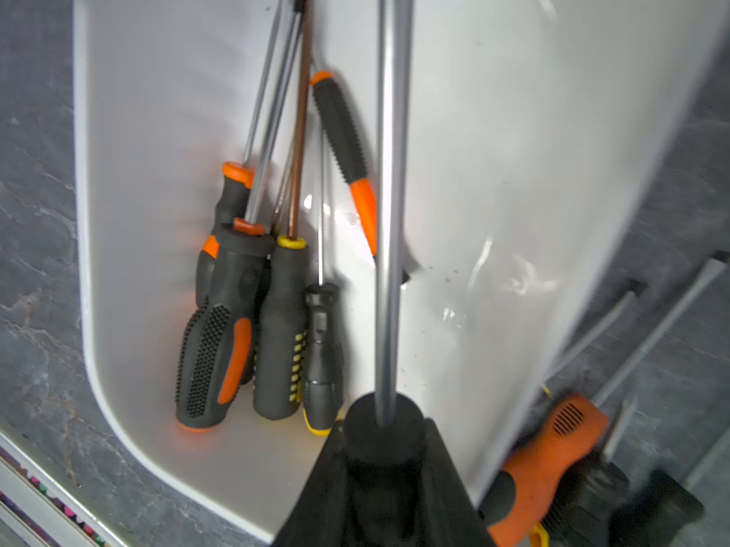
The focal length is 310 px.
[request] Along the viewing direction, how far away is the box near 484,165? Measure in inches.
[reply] About 5.1 inches.
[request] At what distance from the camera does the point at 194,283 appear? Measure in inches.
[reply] About 6.3 inches.
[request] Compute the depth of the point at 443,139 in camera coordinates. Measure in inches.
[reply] About 5.1 inches.
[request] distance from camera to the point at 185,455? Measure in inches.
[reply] About 5.7 inches.
